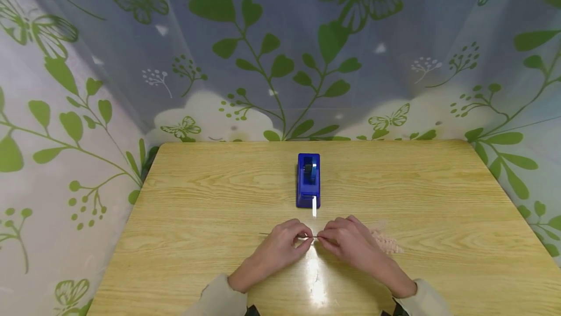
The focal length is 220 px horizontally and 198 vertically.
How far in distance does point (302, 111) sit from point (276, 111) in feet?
0.230

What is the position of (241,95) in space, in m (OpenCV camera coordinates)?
(-0.099, -0.178, 0.563)

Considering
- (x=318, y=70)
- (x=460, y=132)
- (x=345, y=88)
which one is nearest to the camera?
(x=318, y=70)

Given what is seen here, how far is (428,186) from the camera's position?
23.91 inches

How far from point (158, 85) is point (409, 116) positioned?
0.674m

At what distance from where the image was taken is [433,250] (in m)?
0.504

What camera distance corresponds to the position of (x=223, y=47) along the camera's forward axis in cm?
44.8

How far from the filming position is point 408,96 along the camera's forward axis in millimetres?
572

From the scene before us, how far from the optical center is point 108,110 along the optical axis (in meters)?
0.551

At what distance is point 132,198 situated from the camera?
58.3 cm

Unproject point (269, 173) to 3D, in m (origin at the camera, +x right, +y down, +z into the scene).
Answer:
(-0.033, 0.051, 0.640)

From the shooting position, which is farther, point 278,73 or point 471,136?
point 471,136

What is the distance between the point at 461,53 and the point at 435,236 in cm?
45.0

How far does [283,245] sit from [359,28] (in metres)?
0.486

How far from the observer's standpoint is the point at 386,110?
1.973 ft

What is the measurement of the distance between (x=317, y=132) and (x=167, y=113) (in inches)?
17.16

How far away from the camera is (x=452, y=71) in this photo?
48.0cm

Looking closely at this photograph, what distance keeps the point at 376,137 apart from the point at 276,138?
0.316m

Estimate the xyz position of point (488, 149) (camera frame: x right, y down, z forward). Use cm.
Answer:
(59.3, -2.6, 62.9)

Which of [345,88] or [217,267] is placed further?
[345,88]

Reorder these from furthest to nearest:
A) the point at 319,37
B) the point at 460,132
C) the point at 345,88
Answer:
the point at 460,132 > the point at 345,88 > the point at 319,37

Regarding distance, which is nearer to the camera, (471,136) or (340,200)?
(340,200)

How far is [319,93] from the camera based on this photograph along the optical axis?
542 mm
